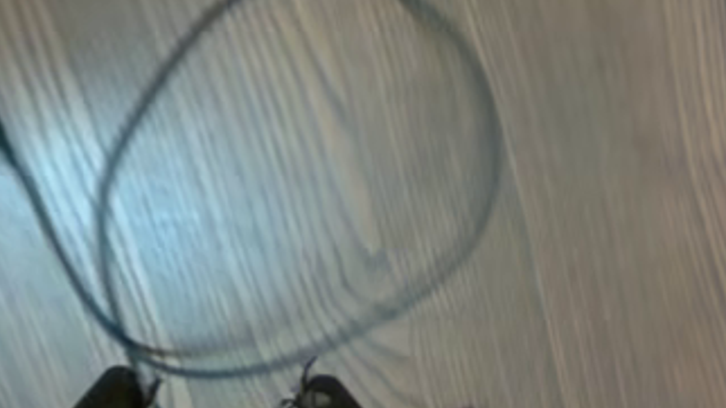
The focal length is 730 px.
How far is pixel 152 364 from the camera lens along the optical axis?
0.359 m

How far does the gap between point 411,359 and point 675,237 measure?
19.4cm

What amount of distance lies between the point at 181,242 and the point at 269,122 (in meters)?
0.073

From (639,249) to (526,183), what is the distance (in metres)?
0.100

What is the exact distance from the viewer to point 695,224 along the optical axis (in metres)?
0.508

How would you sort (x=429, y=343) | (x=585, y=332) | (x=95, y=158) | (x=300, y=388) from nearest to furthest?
(x=95, y=158) → (x=300, y=388) → (x=429, y=343) → (x=585, y=332)

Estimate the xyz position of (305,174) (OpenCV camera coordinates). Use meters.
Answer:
(-0.030, -0.015, 0.374)

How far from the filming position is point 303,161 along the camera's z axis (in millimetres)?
371

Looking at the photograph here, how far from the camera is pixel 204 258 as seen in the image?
0.358 m

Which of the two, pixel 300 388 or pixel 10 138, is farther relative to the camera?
pixel 300 388

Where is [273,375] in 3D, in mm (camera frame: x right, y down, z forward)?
(-48, 90, 392)

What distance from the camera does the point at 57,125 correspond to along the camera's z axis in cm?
31.1

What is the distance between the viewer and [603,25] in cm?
43.8

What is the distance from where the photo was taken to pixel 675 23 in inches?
18.22

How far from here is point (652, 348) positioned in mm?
517

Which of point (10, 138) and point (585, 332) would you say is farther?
point (585, 332)

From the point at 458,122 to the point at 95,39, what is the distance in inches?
7.79

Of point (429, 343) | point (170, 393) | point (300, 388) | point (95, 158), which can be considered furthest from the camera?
point (429, 343)

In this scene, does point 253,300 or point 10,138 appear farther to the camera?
point 253,300

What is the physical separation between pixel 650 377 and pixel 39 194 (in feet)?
1.327

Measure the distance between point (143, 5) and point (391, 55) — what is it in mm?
130

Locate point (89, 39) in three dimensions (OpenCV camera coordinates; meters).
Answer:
(-0.122, -0.074, 0.309)

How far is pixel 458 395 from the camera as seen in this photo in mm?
453
